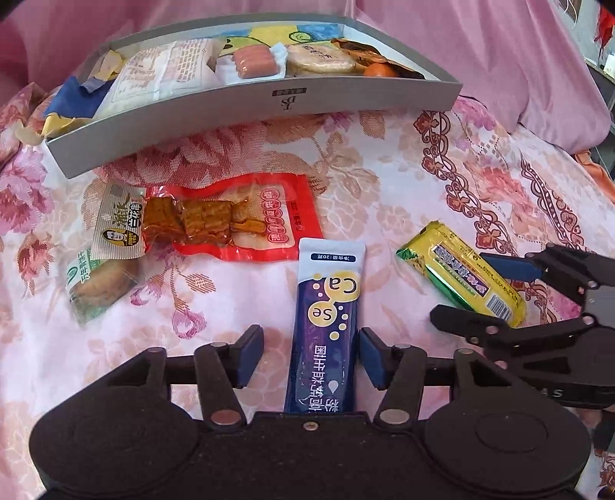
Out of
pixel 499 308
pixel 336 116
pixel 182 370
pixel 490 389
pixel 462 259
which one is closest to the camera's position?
pixel 490 389

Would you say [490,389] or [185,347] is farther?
[185,347]

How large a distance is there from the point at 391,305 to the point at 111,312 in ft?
0.590

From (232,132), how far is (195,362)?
0.595ft

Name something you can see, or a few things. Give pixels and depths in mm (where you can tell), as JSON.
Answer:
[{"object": "floral bedspread", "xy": [403, 185], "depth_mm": 247}, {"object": "sausage pack", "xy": [255, 64], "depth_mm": 176}, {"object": "grey box", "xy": [269, 108], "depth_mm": 169}, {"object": "blue sachet", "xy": [326, 327], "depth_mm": 145}, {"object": "round cake", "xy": [321, 60], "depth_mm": 207}, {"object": "clear-wrapped pastry", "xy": [100, 285]}]

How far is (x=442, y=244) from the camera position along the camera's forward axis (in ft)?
0.642

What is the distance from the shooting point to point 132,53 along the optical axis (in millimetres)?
231

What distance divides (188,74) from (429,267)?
221 mm

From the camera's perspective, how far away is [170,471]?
41 mm

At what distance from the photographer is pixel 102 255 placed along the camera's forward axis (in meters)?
0.140

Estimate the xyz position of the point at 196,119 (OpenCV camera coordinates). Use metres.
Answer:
(-0.071, -0.092, 0.154)

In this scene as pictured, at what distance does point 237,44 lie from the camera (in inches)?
10.22

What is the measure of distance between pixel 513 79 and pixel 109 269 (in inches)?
28.91

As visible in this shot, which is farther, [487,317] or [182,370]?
[487,317]

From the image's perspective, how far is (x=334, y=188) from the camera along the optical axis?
0.228 m

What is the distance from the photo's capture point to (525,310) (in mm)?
167

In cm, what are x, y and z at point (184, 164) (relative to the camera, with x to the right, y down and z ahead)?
(-9.8, -8.0, 20.0)

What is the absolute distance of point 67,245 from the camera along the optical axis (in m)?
0.165
